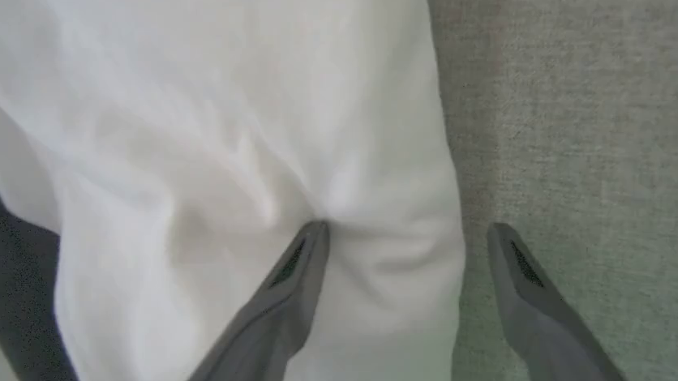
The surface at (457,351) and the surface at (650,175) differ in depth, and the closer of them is the surface at (650,175).
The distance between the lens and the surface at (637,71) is 8.7 centimetres.
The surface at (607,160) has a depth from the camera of 9.1 centimetres.
